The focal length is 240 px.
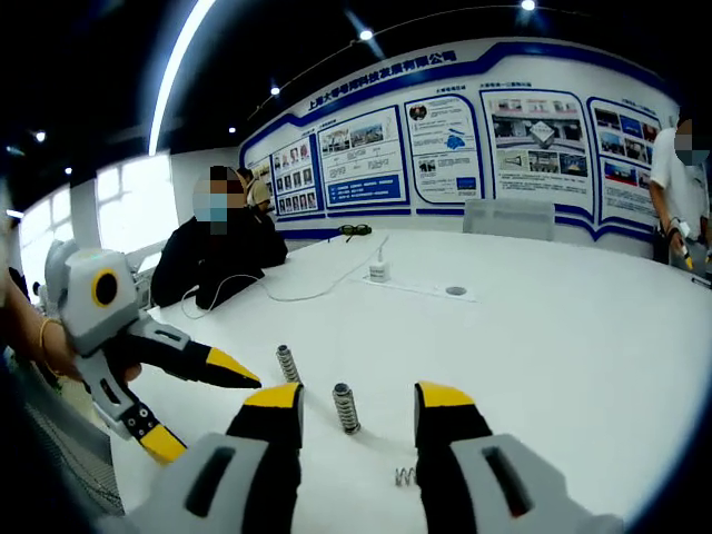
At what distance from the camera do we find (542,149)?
1.257 m

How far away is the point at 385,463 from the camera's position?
0.466 ft

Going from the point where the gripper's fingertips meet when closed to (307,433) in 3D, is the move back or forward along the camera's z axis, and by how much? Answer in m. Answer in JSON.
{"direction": "forward", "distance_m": 0.051}

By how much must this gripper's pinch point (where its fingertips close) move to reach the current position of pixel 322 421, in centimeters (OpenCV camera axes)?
(-4.1, 7.8, 6.6)

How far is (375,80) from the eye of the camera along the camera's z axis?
1891mm

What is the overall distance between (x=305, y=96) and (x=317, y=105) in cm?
33.7

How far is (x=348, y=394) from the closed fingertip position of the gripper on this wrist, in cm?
4.7

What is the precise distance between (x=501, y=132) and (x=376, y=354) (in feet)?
6.823

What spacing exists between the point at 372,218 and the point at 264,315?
232.9 cm

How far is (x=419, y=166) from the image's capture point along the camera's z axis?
6.656 ft

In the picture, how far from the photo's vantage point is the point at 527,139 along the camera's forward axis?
1303mm

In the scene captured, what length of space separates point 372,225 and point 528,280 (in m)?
2.320

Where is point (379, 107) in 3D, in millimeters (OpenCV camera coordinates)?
(208, -1773, 2006)

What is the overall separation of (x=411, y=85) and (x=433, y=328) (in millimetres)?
2428

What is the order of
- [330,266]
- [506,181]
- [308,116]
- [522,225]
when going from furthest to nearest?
[308,116], [506,181], [522,225], [330,266]

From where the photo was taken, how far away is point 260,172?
11.989 ft

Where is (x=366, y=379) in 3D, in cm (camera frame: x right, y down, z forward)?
(0.7, 11.7, 24.3)

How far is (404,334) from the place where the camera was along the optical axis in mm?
317

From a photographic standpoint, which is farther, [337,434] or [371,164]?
[371,164]

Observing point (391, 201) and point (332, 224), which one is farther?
point (332, 224)

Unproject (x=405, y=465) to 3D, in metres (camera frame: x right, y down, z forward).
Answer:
(0.036, 0.150, 0.137)

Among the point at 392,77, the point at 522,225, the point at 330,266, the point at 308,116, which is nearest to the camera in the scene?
the point at 330,266

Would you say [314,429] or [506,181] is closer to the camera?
[314,429]

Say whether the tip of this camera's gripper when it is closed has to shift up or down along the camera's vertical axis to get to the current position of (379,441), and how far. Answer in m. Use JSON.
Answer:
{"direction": "down", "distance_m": 0.081}

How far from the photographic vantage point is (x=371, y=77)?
1898 millimetres

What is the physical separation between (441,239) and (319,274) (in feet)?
1.624

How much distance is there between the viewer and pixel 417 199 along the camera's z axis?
2181 millimetres
